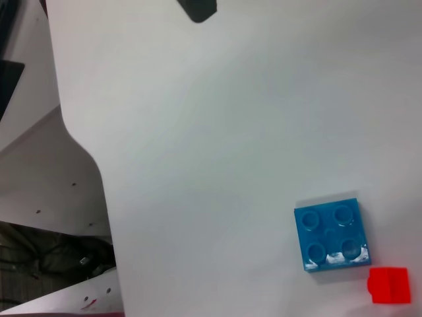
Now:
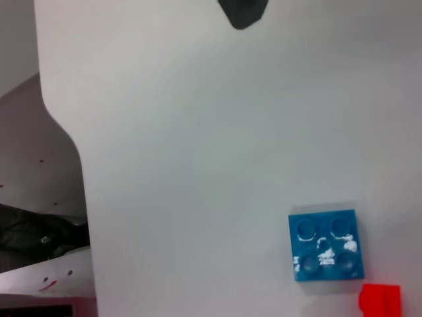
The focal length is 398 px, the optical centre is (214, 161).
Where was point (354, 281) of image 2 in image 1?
[362, 267]
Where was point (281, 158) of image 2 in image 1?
[283, 155]
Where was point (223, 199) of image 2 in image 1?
[233, 200]
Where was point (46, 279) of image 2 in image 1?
[86, 298]
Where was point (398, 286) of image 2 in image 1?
[405, 269]
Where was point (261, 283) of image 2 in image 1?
[273, 276]
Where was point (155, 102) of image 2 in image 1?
[164, 115]
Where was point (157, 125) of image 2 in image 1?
[167, 137]
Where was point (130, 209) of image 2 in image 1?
[147, 217]
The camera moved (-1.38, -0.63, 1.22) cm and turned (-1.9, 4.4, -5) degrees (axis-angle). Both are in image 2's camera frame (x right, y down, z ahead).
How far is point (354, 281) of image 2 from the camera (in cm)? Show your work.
Same point in image 1: (362, 267)
Lens distortion: small
Corrected for the turn = (362, 267) rotated by (1.9, -4.4, 5) degrees = (318, 261)
Shift in x = 318 − 354 = -36 px
Pixels from centre = 318 − 214 = 104 px
Depth = (focal length × move right − pixels from centre × move ahead) / shift = (398 × (-1.38) − 104 × 1.22) / (-36) = (-549.24 − 126.88) / (-36) = -676.12 / (-36) = 18.8 cm
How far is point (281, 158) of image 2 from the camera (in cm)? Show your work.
Same point in image 1: (283, 155)
Lens distortion: small
Corrected for the turn = (283, 155) rotated by (1.9, -4.4, 5) degrees = (253, 147)
Shift in x = 253 − 281 = -28 px
Pixels from centre = 253 − 214 = 39 px
Depth = (focal length × move right − pixels from centre × move ahead) / shift = (398 × (-1.38) − 39 × 1.22) / (-28) = (-549.24 − 47.58) / (-28) = -596.82 / (-28) = 21.3 cm
